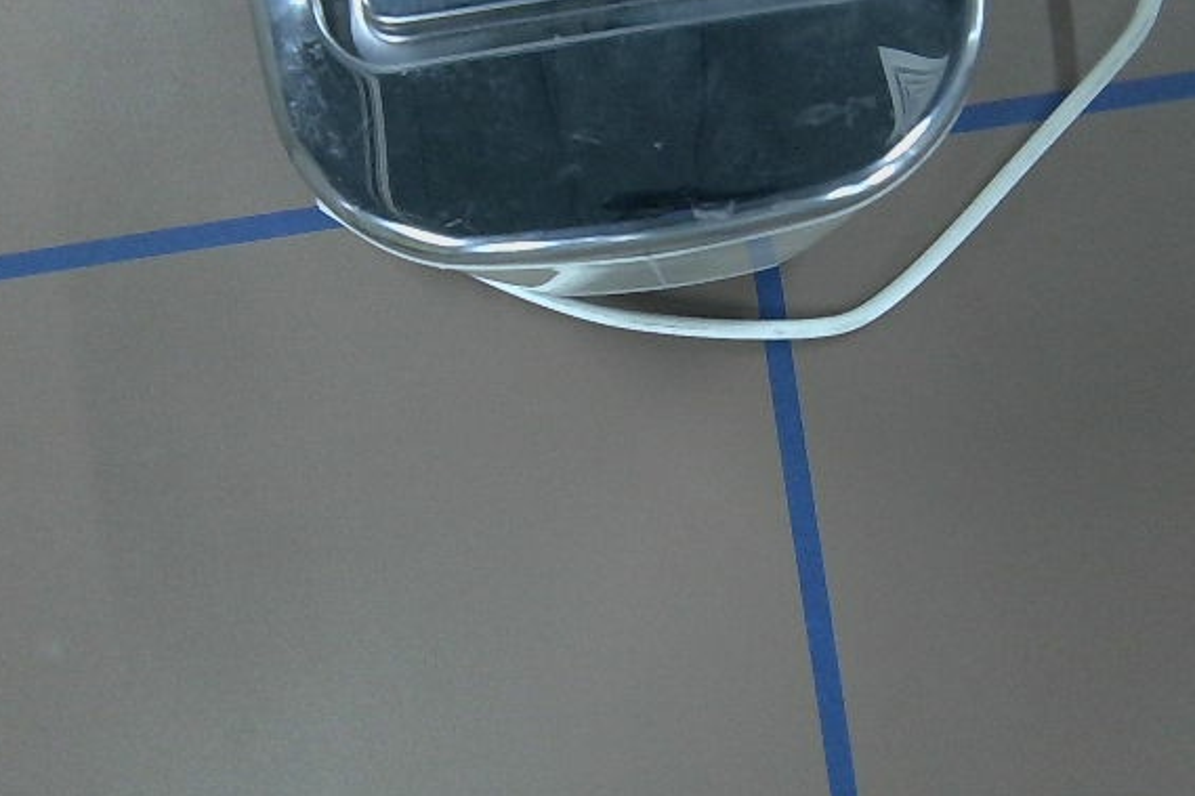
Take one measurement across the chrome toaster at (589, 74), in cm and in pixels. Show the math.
Actual span ≈ 14.4 cm
Edges: (267, 74), (971, 74)
Span in pixels = 971 - 267 = 704 px
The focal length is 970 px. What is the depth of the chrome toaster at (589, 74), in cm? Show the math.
Depth = focal length * actual span / span in pixels = 970 * 14.4 / 704 = 19.8 cm
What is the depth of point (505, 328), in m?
0.38
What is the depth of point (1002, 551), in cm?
36.8
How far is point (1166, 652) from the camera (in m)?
0.36
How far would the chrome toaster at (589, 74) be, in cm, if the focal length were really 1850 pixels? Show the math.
Depth = focal length * actual span / span in pixels = 1850 * 14.4 / 704 = 37.8 cm
